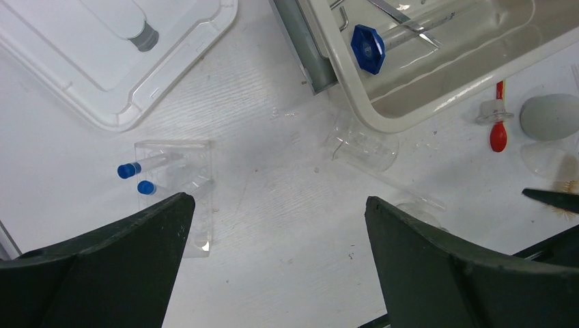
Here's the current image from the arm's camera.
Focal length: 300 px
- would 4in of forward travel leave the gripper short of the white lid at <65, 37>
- yes
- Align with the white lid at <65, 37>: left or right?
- With respect to the fingers, the white lid at <65, 37> is located on the left.
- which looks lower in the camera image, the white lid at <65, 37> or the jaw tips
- The jaw tips are lower in the camera image.
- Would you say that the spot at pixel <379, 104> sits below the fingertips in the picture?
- No.
